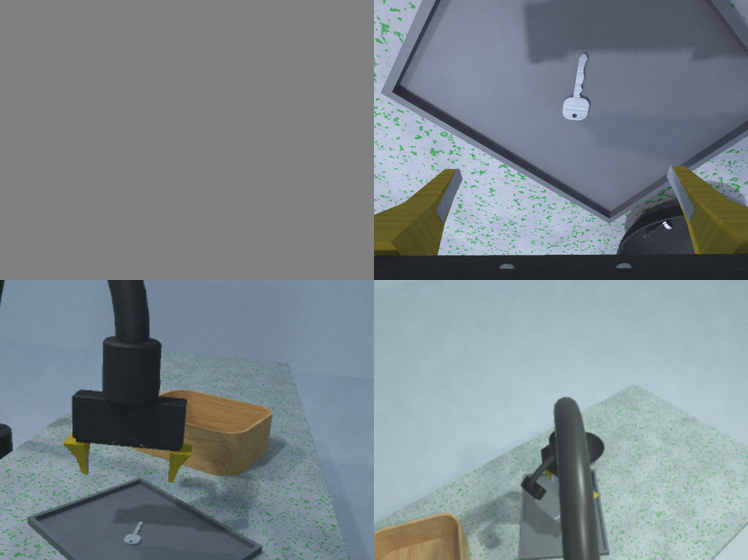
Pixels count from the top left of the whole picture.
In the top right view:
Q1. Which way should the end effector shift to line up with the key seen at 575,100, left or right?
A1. right

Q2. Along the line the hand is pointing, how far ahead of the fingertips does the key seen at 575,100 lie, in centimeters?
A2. 8.3 centimeters

